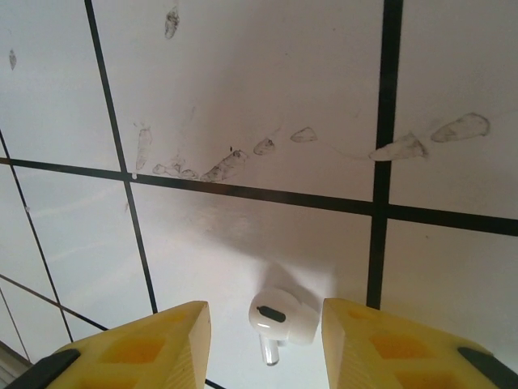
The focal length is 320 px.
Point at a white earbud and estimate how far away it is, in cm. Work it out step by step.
Position in the image: (278, 315)
Opposite edges: (263, 291), (294, 343)
Size in the image = √((294 - 263)² + (343 - 291)²) = 61 px
Physical size ≈ 1.9 cm
Depth = focal length · physical size / size in the image = 320 · 1.9 / 61 = 10.0 cm
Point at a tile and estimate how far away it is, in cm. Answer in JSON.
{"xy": [54, 121], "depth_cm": 14.4}
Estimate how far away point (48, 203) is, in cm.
17.4
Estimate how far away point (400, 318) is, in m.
0.07
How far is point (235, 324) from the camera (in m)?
0.13
